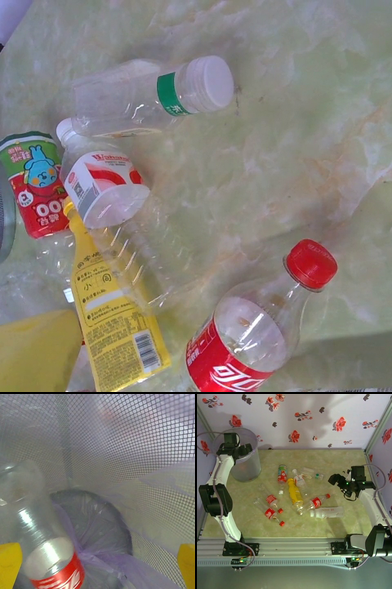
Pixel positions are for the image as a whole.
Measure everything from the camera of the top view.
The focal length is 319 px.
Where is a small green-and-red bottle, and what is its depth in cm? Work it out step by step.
Position in the image: (33, 184)
Edge pixels: (20, 132), (58, 231)
Span in pixels = sqrt((58 - 20)^2 + (231 - 132)^2) = 106 px
Actual span: about 12.4 cm
Depth = focal length * actual span / span in pixels = 319 * 12.4 / 106 = 37.3 cm
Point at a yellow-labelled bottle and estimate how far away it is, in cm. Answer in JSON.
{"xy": [114, 322], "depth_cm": 28.0}
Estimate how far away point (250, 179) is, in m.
0.266
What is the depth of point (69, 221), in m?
0.352
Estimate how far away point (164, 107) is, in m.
0.257
